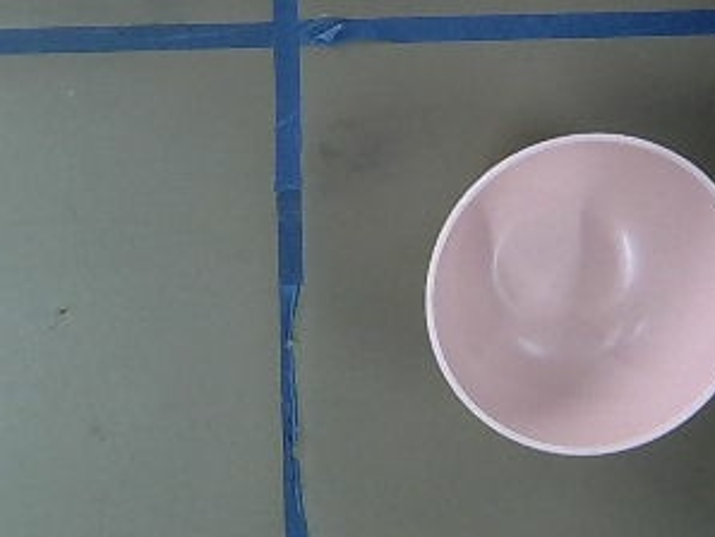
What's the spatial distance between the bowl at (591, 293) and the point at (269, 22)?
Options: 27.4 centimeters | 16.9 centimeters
16.9 centimeters
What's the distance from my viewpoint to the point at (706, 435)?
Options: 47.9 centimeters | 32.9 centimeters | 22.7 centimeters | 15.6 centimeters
47.9 centimeters
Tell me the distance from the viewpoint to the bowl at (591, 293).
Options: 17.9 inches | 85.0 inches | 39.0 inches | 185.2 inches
17.9 inches
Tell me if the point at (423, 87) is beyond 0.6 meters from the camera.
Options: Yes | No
No
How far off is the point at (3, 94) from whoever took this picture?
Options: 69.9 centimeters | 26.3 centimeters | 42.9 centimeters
42.9 centimeters
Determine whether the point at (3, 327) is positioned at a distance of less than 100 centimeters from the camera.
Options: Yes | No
Yes
